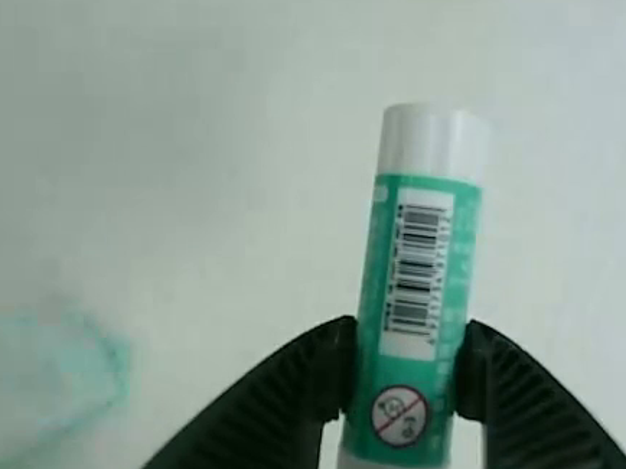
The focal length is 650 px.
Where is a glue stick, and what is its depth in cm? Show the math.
Location: (393, 465)
Edges: (358, 339), (456, 351)
Apparent span = sqrt((456 - 358)**2 + (351 - 339)**2) = 99 px
Actual span ~ 1.9 cm
Distance = focal length * actual span / apparent span = 650 * 1.9 / 99 = 12.5 cm
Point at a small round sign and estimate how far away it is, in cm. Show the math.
Location: (398, 407)
Edges: (399, 386), (399, 446)
Apparent span = 446 - 386 = 60 px
Actual span ~ 1.1 cm
Distance = focal length * actual span / apparent span = 650 * 1.1 / 60 = 11.9 cm
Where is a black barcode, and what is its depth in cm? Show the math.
Location: (424, 225)
Edges: (409, 334), (425, 205)
Apparent span = sqrt((425 - 409)**2 + (334 - 205)**2) = 130 px
Actual span ~ 2.5 cm
Distance = focal length * actual span / apparent span = 650 * 2.5 / 130 = 12.5 cm
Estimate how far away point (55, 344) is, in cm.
24.5
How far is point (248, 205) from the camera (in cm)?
26.3
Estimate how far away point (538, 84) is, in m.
0.29
